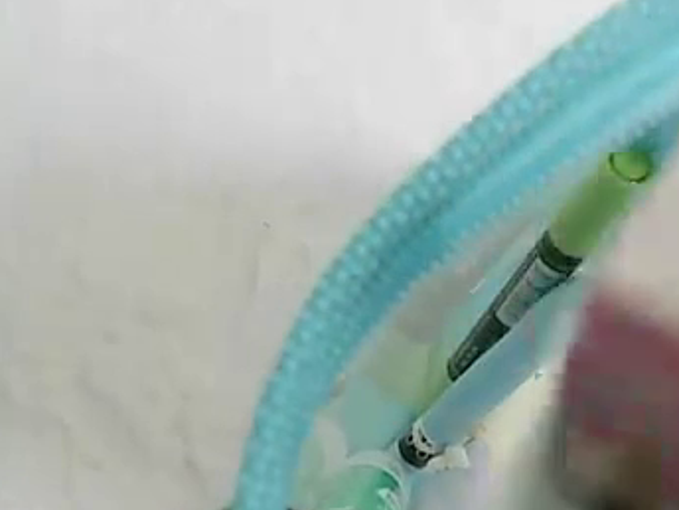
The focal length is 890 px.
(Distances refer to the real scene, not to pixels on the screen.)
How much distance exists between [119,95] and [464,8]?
0.393 feet

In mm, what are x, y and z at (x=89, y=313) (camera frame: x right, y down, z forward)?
(-83, 19, 292)

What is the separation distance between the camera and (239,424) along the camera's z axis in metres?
0.284

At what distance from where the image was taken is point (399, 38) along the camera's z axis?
0.309 m

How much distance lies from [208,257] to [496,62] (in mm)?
116

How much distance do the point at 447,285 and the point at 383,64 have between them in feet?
0.258

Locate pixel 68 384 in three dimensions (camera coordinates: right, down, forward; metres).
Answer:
(-0.089, 0.042, 0.288)

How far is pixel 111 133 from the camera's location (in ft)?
0.999

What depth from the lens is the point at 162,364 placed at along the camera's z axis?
0.947 ft

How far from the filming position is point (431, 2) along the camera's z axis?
1.021 ft

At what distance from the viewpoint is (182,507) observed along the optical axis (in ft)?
0.915

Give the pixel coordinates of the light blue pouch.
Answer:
[472,194]

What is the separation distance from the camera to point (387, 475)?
0.274 meters

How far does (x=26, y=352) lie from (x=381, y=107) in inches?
5.63

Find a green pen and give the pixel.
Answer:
(595, 204)

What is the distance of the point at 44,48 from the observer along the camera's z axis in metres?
0.311
